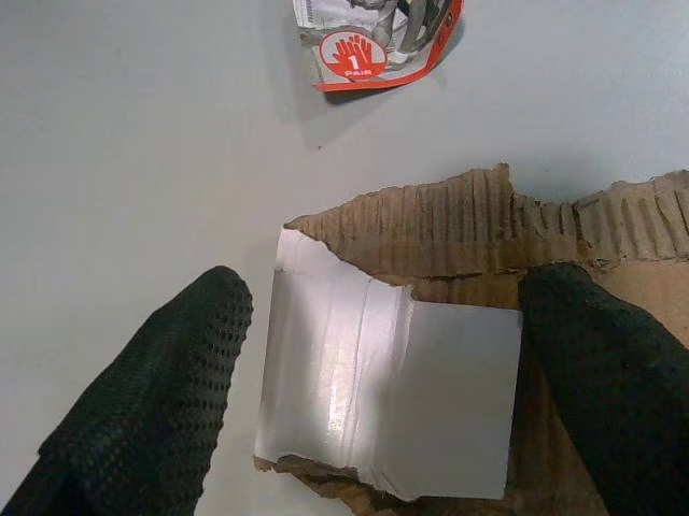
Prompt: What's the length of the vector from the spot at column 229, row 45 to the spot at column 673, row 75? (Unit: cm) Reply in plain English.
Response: The segment joining the spot at column 229, row 45 and the spot at column 673, row 75 has a length of 16.5cm.

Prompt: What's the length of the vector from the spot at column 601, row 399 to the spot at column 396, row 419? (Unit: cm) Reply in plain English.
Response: The segment joining the spot at column 601, row 399 and the spot at column 396, row 419 has a length of 4.1cm.

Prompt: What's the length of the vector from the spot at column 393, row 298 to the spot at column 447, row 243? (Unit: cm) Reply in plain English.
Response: The segment joining the spot at column 393, row 298 and the spot at column 447, row 243 has a length of 2.0cm.

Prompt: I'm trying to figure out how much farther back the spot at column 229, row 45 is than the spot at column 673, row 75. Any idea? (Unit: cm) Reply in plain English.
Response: The range offset of the spot at column 229, row 45 beyond the spot at column 673, row 75 is 8.3cm.

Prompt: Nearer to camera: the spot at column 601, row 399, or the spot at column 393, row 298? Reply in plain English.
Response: Between the spot at column 601, row 399 and the spot at column 393, row 298, the lens is nearest to the spot at column 601, row 399.

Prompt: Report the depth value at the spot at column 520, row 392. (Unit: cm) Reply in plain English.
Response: Looking through the camera, the spot at column 520, row 392 is about 9.3cm away.

